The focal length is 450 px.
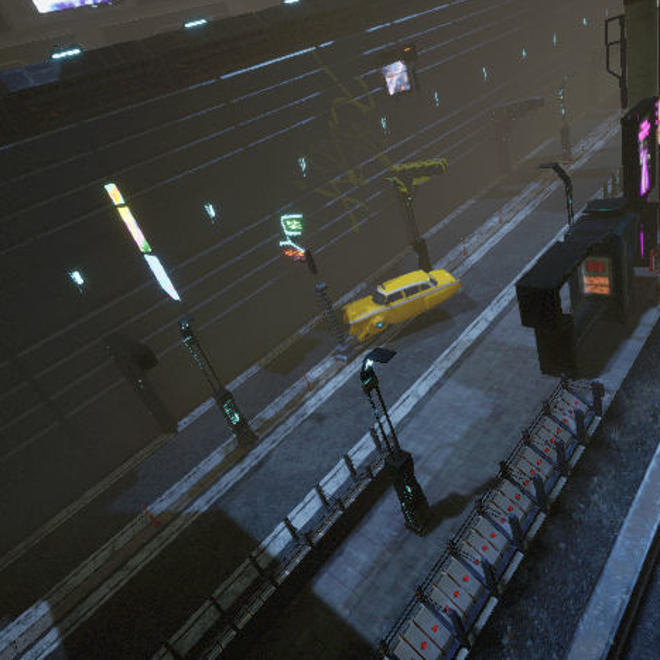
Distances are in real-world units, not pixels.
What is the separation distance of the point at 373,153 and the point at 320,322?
10.4 metres

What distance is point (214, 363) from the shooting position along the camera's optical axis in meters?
21.0

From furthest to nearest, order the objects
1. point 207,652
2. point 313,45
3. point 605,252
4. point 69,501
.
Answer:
point 313,45 > point 69,501 > point 605,252 > point 207,652

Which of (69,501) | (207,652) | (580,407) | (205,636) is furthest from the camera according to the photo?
(69,501)

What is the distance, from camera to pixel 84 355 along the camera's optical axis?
17.0 meters

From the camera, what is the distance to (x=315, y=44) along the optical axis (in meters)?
22.2

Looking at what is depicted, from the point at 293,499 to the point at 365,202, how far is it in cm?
1729

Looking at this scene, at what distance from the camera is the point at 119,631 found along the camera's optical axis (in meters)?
12.2

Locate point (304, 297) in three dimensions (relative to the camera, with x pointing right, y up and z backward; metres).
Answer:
(-1.33, 1.73, -23.84)

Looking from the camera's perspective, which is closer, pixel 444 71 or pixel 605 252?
pixel 605 252

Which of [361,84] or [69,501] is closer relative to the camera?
[69,501]

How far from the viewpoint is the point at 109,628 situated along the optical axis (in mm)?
12347

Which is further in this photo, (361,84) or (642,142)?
(361,84)

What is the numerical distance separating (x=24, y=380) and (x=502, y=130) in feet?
108

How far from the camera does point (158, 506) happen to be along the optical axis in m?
15.8

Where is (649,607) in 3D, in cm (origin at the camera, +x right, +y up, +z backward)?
(677, -586, -956)

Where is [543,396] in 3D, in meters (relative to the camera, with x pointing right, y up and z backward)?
(6.67, -2.07, -14.06)

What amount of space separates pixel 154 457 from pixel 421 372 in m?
11.2

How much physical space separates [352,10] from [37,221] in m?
19.0

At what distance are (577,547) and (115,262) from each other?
17.5 meters

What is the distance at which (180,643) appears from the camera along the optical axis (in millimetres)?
11286

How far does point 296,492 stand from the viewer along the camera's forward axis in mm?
14178

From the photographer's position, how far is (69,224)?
16099mm
